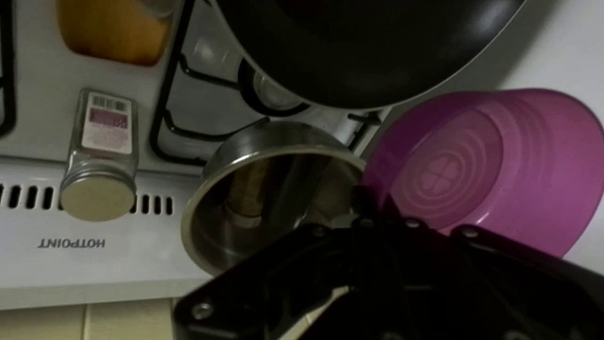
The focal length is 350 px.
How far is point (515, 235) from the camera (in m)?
0.20
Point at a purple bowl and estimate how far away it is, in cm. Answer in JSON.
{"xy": [538, 156], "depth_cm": 18.4}
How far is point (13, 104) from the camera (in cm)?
27.0
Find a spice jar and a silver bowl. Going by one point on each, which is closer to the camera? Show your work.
Spice jar: pixel (104, 156), depth ~ 23.0 cm
Silver bowl: pixel (278, 135), depth ~ 26.7 cm
Comparison: 23.0 < 26.7
Answer: spice jar
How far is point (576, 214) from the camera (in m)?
0.18
